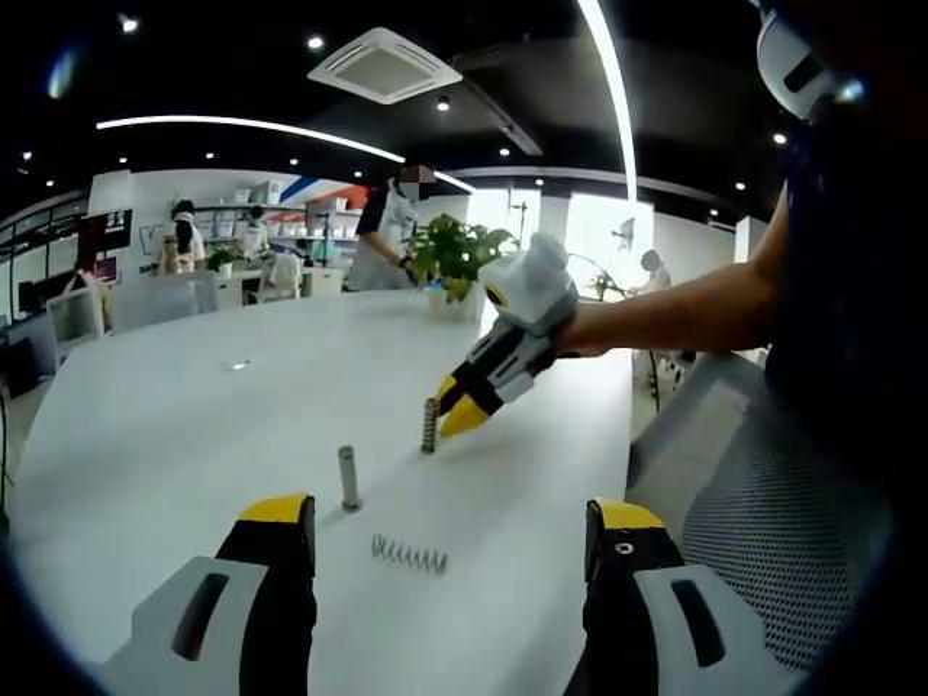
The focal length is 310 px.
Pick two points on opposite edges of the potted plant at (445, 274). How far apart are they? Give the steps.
True size: about 27.7 cm
Opposite edges: (430, 303), (472, 225)
Size in the image = sqrt((472 - 430)^2 + (303 - 225)^2) = 89 px
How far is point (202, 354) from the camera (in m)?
0.466
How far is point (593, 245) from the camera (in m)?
4.771
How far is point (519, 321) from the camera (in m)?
0.271
